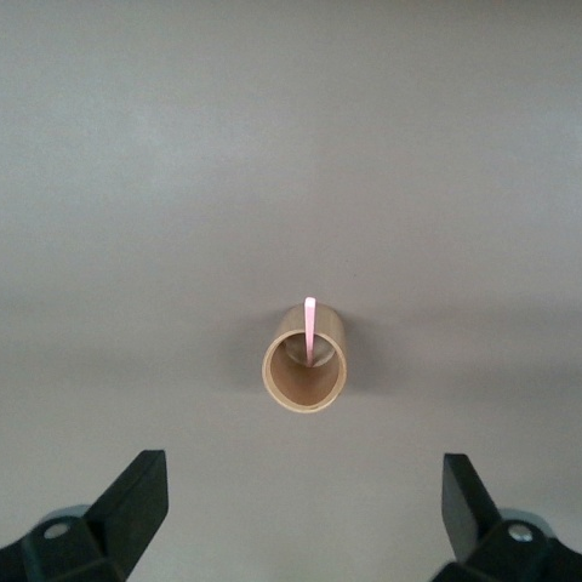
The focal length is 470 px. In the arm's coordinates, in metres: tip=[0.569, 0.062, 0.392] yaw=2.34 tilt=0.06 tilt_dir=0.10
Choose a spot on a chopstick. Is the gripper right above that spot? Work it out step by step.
Chopstick: at (309, 319)
Spot straight below the gripper: (339, 290)
Offset right in the picture ≈ -0.027 m
Offset up in the picture ≈ -0.017 m
Picture right, in the arm's axes = (cos(yaw), sin(yaw)) = (cos(2.34), sin(2.34)) = (-0.696, 0.718)
Picture up, in the arm's axes = (-sin(yaw), cos(yaw)) = (-0.718, -0.696)
Move = offset right × picture right + offset up × picture up = -0.027 × (-0.696, 0.718) + (-0.017) × (-0.718, -0.696) = (0.031, -0.008) m
Goal = tip + move = (0.569, 0.062) + (0.031, -0.008) = (0.600, 0.054) m
Length of the move = √(0.031² + (-0.008)²) = 0.032 m
Lined up (within 0.02 m)? 0.032 ≥ 0.02, so no
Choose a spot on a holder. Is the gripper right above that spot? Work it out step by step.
Holder: at (300, 360)
Spot straight below the gripper: (339, 290)
Offset right in the picture ≈ -0.046 m
Offset up in the picture ≈ -0.081 m
Picture right, in the arm's axes = (cos(yaw), sin(yaw)) = (cos(2.34), sin(2.34)) = (-0.696, 0.718)
Picture up, in the arm's axes = (-sin(yaw), cos(yaw)) = (-0.718, -0.696)
Move = offset right × picture right + offset up × picture up = -0.046 × (-0.696, 0.718) + (-0.081) × (-0.718, -0.696) = (0.090, 0.023) m
Goal = tip + move = (0.569, 0.062) + (0.090, 0.023) = (0.659, 0.085) m
Length of the move = √(0.090² + 0.023²) = 0.093 m
Lined up (within 0.02 m)? 0.093 ≥ 0.02, so no
